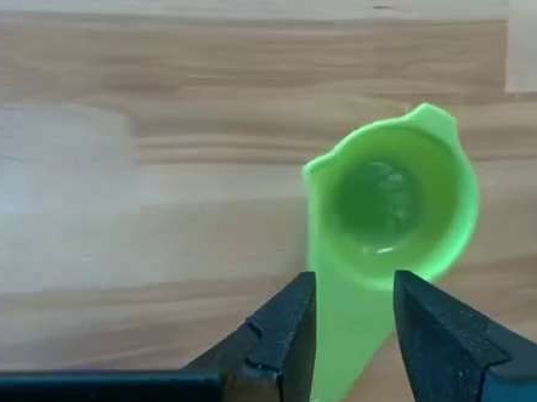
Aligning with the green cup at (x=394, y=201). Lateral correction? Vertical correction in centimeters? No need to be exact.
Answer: 2 cm to the right and 0 cm up
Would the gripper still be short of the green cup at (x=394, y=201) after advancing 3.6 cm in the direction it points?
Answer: yes
